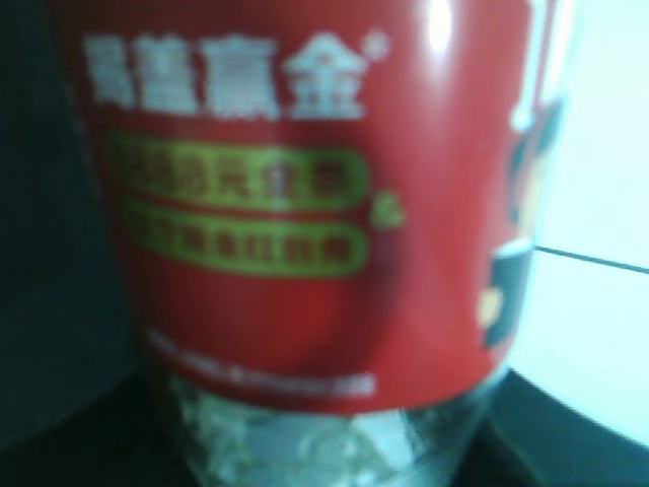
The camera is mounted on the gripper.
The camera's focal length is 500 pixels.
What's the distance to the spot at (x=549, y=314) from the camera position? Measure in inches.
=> Maybe 16.5 inches.
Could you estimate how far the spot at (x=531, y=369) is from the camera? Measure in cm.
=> About 43.4 centimeters.
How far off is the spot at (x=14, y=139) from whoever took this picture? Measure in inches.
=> Looks like 7.8 inches.
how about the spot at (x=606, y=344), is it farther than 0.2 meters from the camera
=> yes
